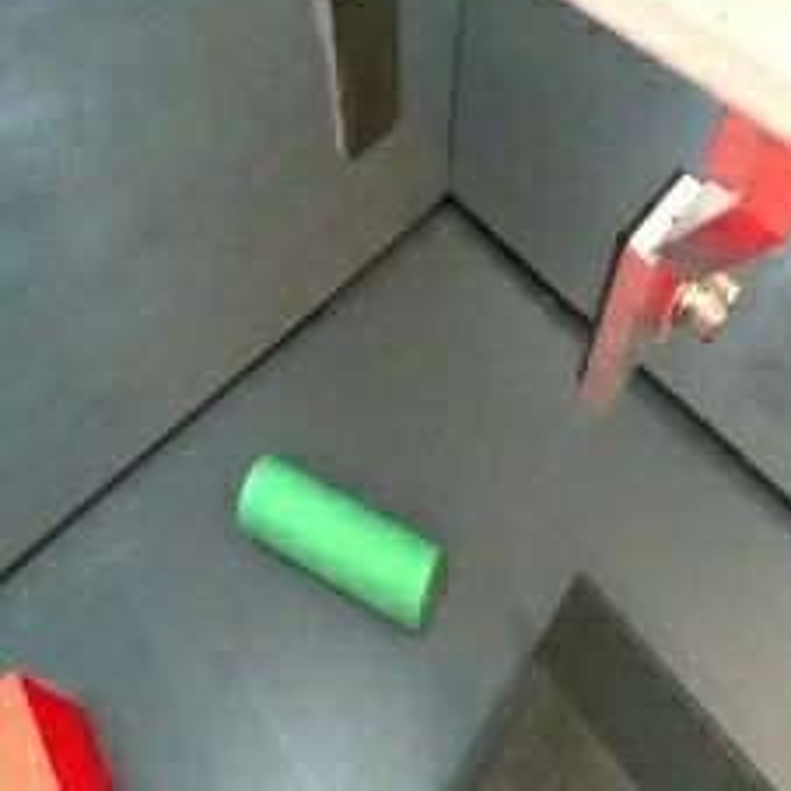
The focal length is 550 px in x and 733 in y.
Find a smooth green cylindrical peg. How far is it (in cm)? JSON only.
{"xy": [379, 561], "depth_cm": 25.8}
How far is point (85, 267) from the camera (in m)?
0.29
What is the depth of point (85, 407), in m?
0.29
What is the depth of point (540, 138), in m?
0.38
